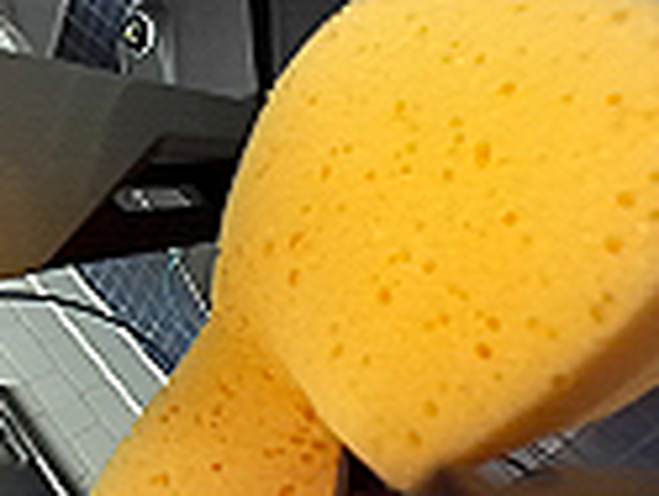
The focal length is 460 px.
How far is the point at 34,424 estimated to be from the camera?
1072 millimetres

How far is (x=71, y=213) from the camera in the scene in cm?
15.0

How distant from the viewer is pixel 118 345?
1079mm

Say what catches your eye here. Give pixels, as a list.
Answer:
- orange sponge (466, 250)

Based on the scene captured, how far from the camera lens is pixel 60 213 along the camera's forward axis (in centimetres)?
14.6

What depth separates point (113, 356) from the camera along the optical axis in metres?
1.088

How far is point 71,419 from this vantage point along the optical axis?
43.95 inches

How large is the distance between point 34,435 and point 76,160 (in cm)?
120.1

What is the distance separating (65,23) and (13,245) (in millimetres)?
1212

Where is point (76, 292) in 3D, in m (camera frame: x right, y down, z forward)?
(-0.631, 0.112, 1.111)

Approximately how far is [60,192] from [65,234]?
1.4 cm

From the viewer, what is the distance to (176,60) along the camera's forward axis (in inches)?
22.45

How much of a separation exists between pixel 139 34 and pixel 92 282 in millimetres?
731

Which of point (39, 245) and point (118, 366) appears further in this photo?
point (118, 366)

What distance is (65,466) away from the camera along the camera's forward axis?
1.048m

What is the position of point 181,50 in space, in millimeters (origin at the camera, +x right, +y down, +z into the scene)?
(-184, -247, 566)
